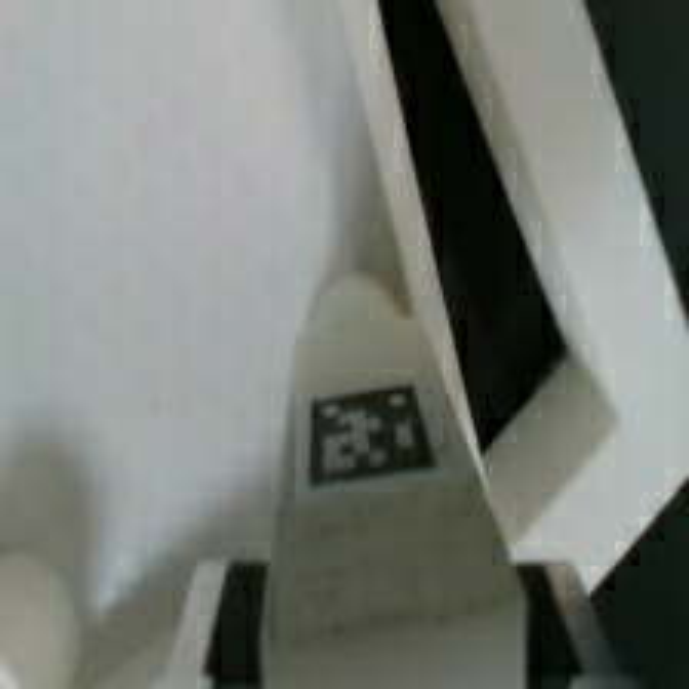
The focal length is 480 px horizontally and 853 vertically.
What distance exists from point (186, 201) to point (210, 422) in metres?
0.034

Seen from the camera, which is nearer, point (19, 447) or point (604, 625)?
point (19, 447)

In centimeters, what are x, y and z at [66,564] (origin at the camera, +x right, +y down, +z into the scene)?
(-8.0, 3.6, 13.7)

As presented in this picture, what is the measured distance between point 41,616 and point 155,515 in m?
0.034

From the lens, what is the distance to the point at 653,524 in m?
0.158

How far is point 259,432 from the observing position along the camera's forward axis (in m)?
0.132

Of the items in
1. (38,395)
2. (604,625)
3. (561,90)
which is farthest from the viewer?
(604,625)

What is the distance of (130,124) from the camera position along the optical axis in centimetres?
13.1

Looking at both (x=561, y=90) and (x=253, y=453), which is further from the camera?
(x=253, y=453)

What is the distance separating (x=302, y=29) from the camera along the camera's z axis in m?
0.114

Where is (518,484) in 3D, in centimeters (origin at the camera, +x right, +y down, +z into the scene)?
(4.6, 2.2, 13.4)

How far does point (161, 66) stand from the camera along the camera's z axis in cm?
12.8

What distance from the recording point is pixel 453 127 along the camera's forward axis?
0.134m

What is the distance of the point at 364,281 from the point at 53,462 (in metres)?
0.088

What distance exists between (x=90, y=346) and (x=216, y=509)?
0.041m

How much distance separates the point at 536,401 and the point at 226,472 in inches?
3.54

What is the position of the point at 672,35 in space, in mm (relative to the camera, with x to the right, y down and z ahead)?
(88, -47, 133)

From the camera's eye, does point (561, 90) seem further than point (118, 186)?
No

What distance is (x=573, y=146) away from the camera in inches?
4.27

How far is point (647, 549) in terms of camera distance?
0.524ft

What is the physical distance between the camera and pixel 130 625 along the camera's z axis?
0.462 feet

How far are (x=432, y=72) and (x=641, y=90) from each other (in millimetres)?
59

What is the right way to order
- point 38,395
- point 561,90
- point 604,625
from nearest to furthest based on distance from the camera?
1. point 561,90
2. point 38,395
3. point 604,625
